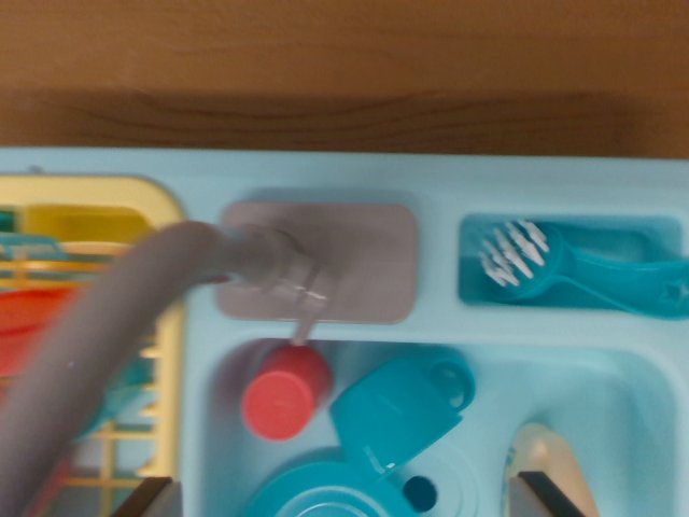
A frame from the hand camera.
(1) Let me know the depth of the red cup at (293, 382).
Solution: The red cup at (293, 382) lies at roughly 28.9 cm from the camera.
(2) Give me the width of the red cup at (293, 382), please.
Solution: The real-world width of the red cup at (293, 382) is close to 3.1 cm.
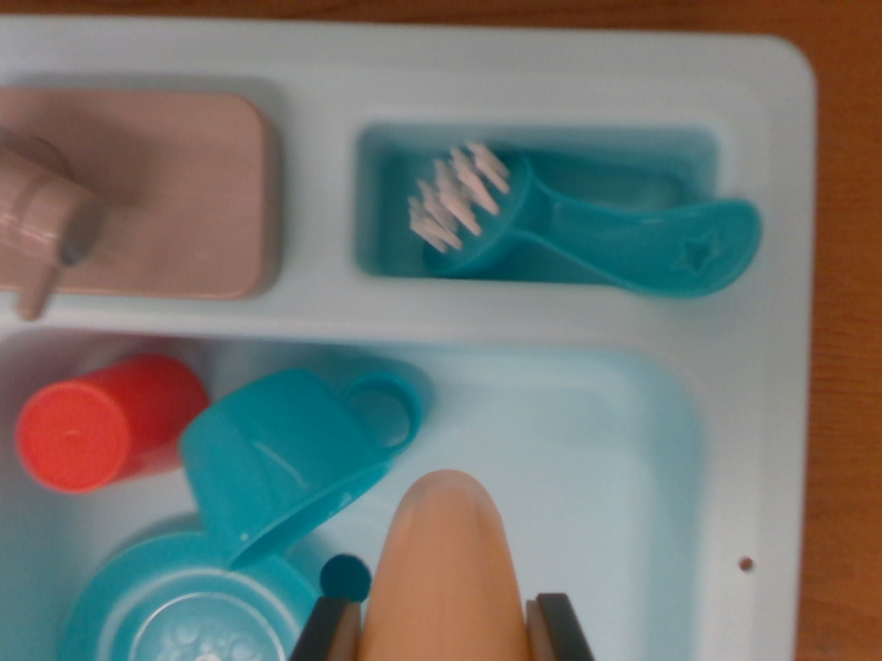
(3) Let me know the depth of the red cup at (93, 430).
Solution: The red cup at (93, 430) lies at roughly 23.1 cm from the camera.
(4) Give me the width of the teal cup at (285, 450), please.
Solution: The real-world width of the teal cup at (285, 450) is close to 7.3 cm.
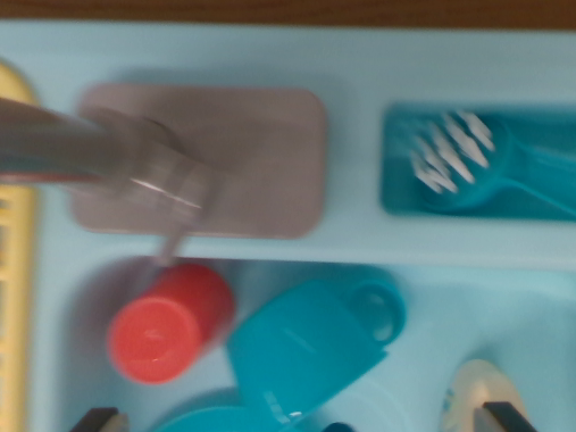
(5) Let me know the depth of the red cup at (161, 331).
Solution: The red cup at (161, 331) lies at roughly 24.6 cm from the camera.
